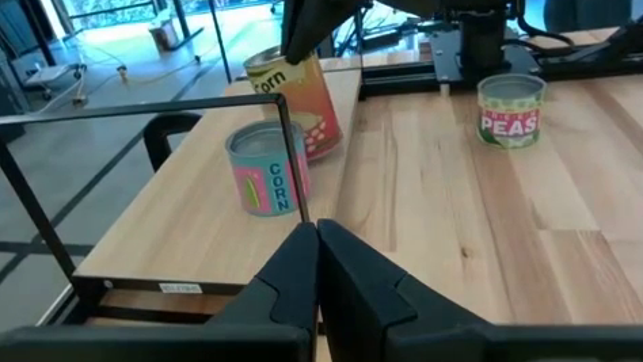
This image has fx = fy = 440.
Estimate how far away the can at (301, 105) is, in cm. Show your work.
True size ≈ 11.1 cm
Edges: (272, 47), (325, 153)
Apparent size = √((325 - 272)² + (153 - 47)²) = 119 px
Distance = focal length · true size / apparent size = 440 · 11.1 / 119 = 41.0 cm
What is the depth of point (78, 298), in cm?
35.3
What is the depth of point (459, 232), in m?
0.363
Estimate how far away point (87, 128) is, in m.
2.892
